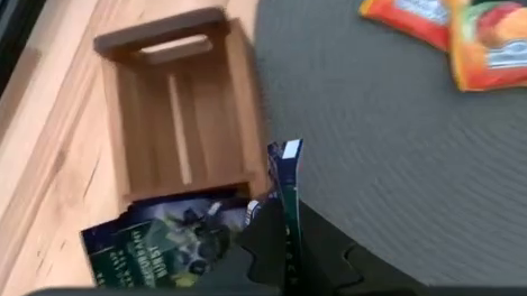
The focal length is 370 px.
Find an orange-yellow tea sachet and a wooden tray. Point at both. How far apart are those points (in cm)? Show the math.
Orange-yellow tea sachet: at (512, 51), depth: about 20.3 cm
Wooden tray: at (178, 66), depth: about 22.0 cm
Difference in the image plane: about 19.2 cm
Depth difference = 22.0 - 20.3 = 1.7 cm
Total distance = sqrt(difference in the image plane^2 + depth difference^2) = sqrt(19.2^2 + 1.7^2) = 19.3 cm
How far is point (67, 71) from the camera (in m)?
0.26
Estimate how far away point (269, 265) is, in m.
0.07
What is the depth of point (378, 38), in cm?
22.4
